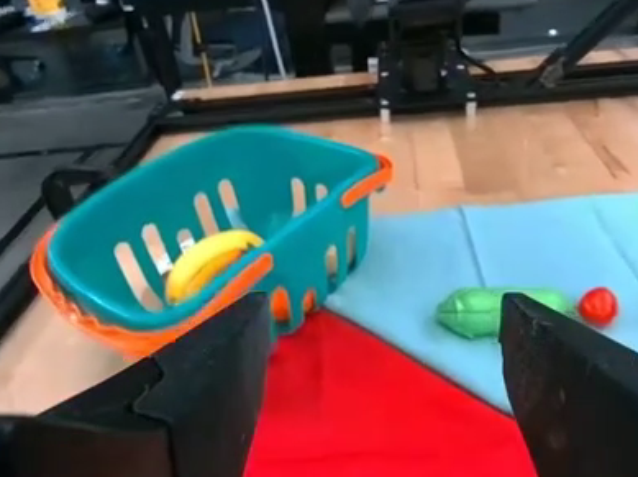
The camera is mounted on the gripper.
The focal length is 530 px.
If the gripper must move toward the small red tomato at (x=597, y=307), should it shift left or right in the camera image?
right
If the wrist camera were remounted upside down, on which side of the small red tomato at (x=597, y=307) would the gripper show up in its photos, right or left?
right
